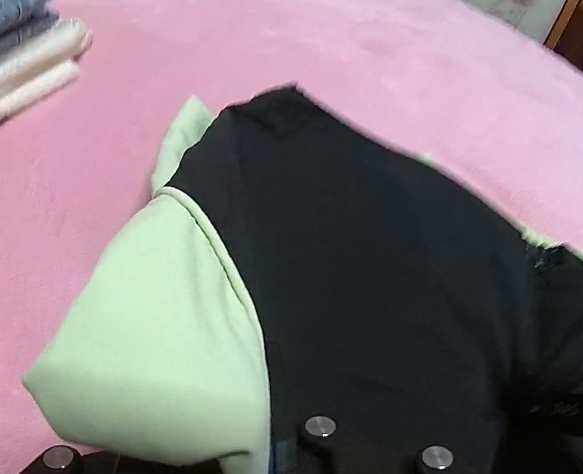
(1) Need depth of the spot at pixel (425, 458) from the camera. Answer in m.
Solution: 0.073 m
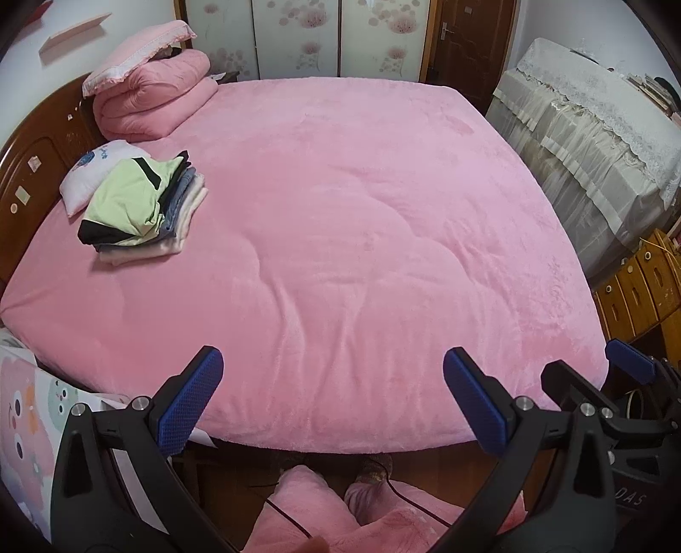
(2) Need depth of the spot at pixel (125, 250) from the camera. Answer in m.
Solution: 0.559 m
